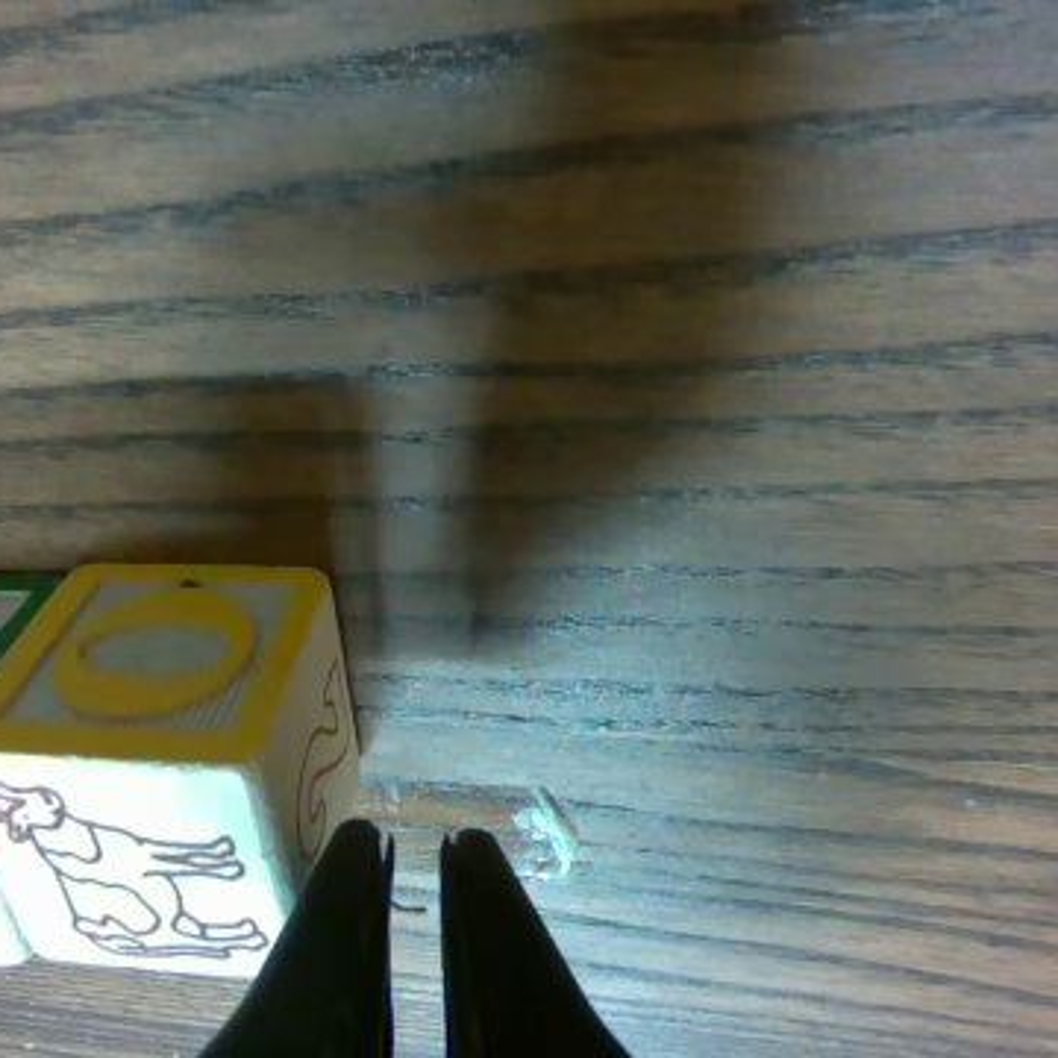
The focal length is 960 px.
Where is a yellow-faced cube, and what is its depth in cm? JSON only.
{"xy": [148, 753], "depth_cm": 8.3}
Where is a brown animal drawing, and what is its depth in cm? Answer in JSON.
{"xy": [116, 868], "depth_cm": 8.9}
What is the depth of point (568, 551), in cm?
9.9
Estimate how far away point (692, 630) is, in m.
0.102
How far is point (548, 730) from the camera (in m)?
0.112
